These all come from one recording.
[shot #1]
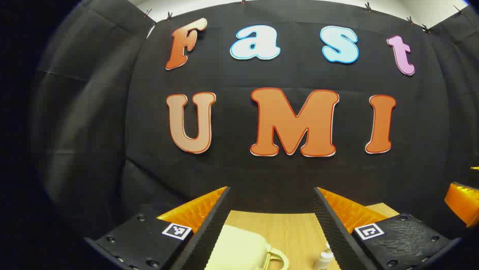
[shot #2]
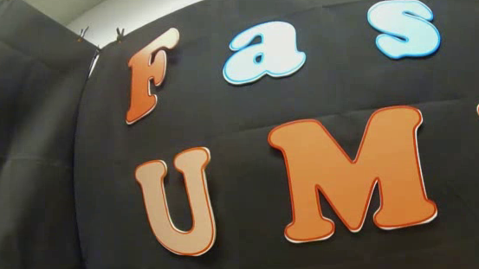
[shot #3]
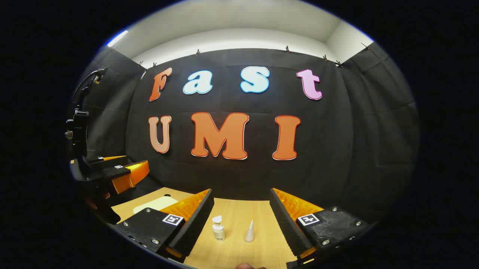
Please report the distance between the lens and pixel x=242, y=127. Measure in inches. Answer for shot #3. 26.7
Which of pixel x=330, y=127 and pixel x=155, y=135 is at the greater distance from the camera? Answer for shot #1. pixel x=155, y=135
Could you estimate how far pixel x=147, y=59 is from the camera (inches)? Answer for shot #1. 35.8
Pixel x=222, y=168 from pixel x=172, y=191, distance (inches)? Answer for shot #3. 19.5
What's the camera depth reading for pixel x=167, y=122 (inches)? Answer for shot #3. 27.6
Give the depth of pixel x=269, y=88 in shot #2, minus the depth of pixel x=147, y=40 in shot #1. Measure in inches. -4.9
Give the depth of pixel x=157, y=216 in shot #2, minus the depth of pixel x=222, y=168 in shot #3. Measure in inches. 5.5
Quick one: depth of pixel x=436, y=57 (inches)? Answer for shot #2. 23.6
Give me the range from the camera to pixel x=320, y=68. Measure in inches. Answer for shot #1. 25.5
